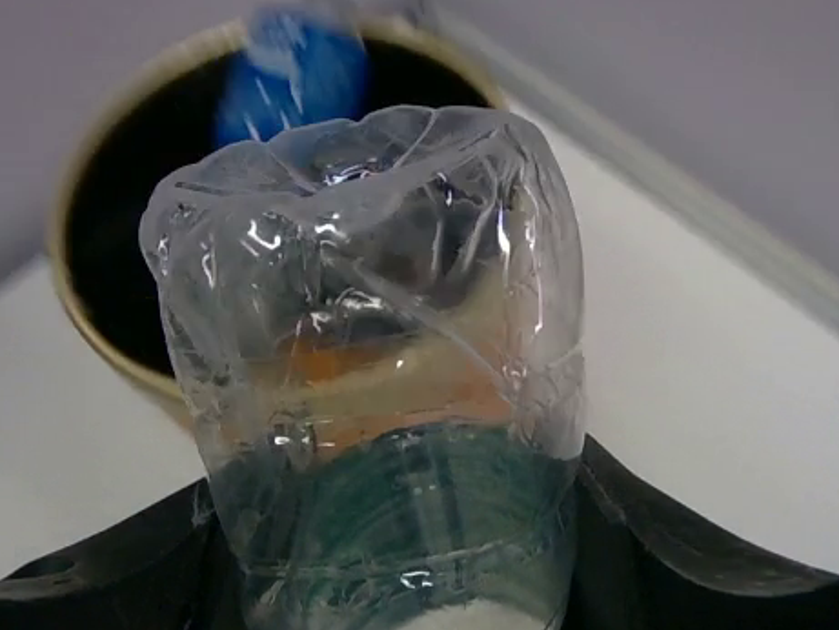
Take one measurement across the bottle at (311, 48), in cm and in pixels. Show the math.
True size ≈ 5.9 cm
Edges: (249, 31), (366, 64)
Size in pixels = sqrt((366 - 249)^2 + (64 - 31)^2) = 122 px
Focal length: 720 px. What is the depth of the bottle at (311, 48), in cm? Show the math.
Distance = focal length * true size / size in pixels = 720 * 5.9 / 122 = 34.8 cm
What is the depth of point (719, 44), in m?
0.533
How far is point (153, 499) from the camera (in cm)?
52.5
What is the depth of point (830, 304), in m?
0.576
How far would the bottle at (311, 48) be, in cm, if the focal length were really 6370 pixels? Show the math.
Distance = focal length * true size / size in pixels = 6370 * 5.9 / 122 = 308.1 cm
